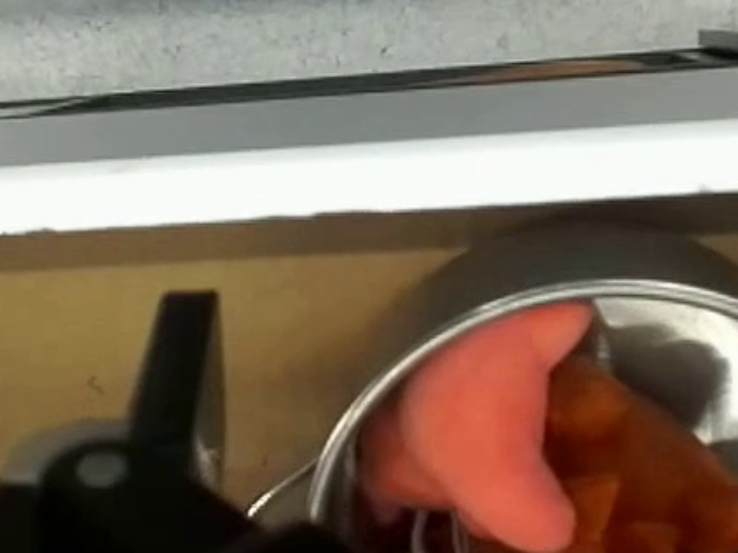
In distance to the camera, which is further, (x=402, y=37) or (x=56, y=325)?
(x=402, y=37)

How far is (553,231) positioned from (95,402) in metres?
0.120

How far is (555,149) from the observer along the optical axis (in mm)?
240

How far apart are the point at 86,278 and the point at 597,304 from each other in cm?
12.2

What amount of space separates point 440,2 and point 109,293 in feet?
1.738

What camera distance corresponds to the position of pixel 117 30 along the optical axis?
820mm

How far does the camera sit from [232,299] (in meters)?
0.308

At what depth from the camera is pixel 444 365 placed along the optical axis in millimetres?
278

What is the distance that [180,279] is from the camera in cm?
30.8

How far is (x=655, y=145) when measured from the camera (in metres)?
0.237

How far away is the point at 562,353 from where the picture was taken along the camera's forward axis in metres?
0.277

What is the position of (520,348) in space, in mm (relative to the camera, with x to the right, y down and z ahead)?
(32, 15, 274)

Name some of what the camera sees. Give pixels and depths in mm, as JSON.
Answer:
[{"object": "white sink wall", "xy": [227, 171], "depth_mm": 245}]

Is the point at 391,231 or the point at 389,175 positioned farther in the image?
the point at 391,231

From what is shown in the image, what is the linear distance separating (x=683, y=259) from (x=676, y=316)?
0.013 meters

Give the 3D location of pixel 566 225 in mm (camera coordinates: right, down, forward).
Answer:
(46, -12, 298)

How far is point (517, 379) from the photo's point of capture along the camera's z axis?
27.3 cm

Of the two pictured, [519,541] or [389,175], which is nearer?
[389,175]
